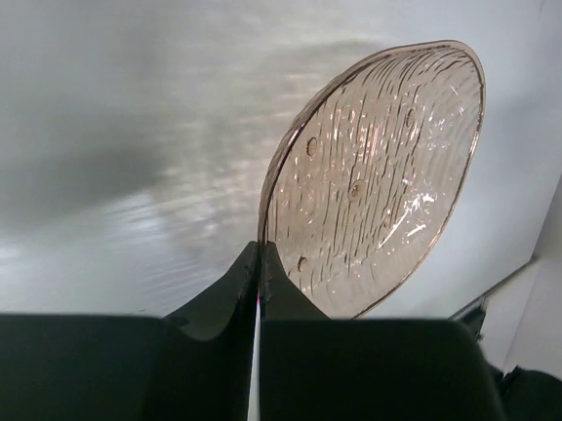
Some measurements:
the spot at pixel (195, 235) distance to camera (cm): 19
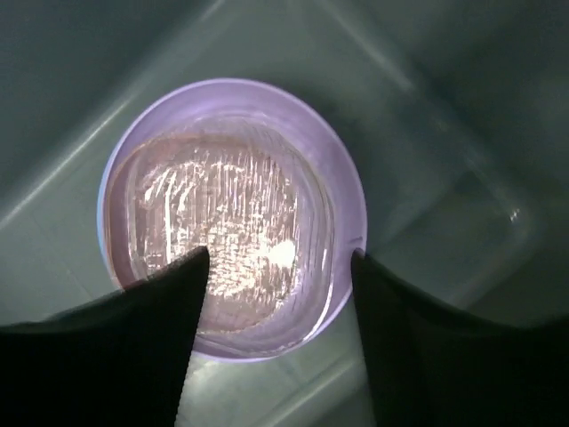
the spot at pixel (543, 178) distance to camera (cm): 22
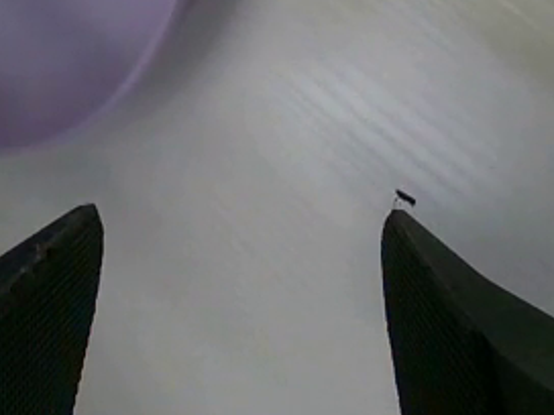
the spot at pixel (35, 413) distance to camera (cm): 11
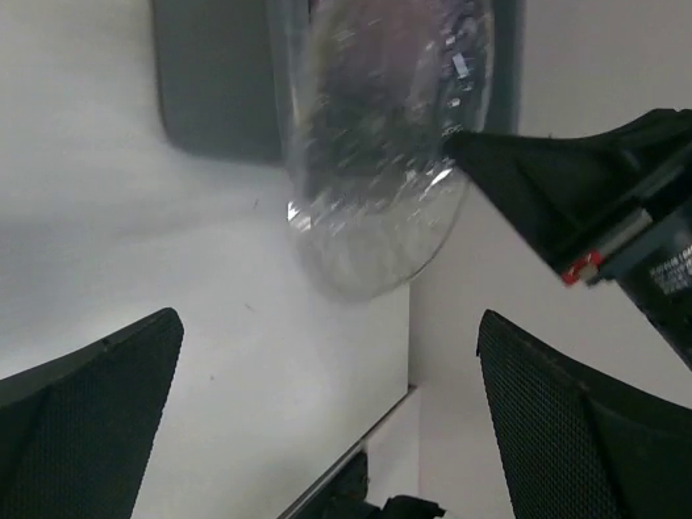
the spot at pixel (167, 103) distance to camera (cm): 37
